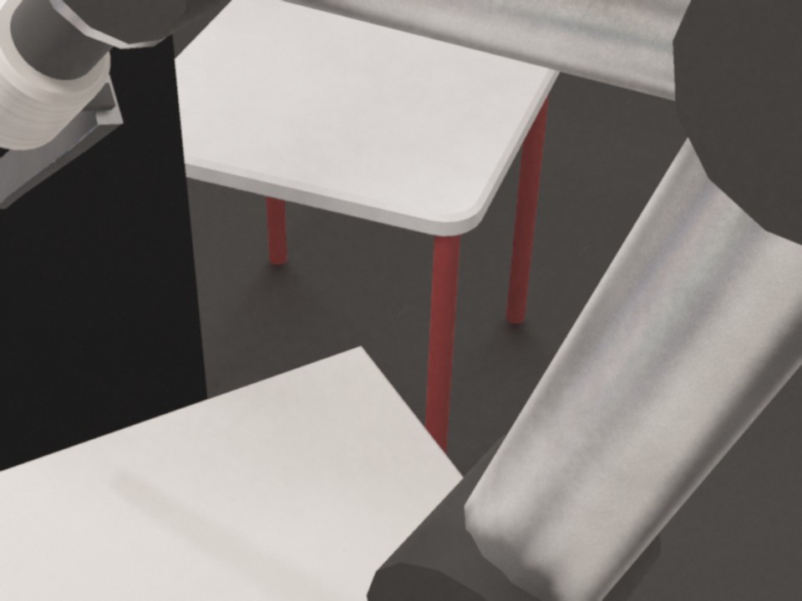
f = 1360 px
(1) Does the camera see the surface at [753, 446] from a shorter distance than the surface at [682, 322]?
A: Yes
B: No
Solution: B
(2) Along the viewing direction, how far away is the surface at [770, 236]?
A: 57.7cm
B: 86.4cm
C: 38.5cm
D: 25.7cm
Solution: C
(3) Estimate the camera's range to the surface at [553, 194].
A: 334.8cm
B: 149.9cm
C: 500.3cm
D: 224.0cm
Solution: D
(4) Estimate how far from the lens the surface at [104, 123] is.
A: 121.7cm
B: 69.8cm
Solution: B
